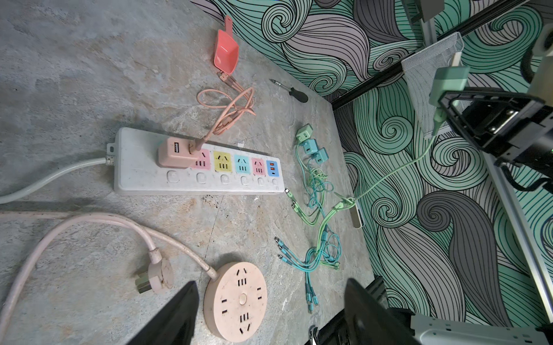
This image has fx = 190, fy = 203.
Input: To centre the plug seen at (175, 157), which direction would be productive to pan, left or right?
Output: left
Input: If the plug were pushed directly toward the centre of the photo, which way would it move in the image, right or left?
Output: right
